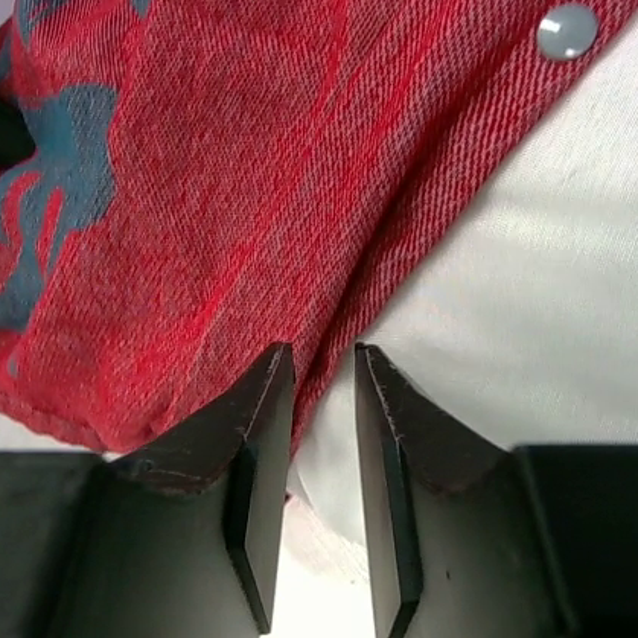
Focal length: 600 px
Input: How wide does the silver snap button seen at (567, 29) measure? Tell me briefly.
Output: It measures about 1.1 centimeters.
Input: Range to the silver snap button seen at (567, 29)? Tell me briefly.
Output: Approximately 11.7 centimeters.
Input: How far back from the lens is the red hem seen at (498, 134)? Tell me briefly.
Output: Somewhere near 12.6 centimeters.
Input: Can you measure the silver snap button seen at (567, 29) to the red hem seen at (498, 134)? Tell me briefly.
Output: The distance is about 2.4 centimeters.
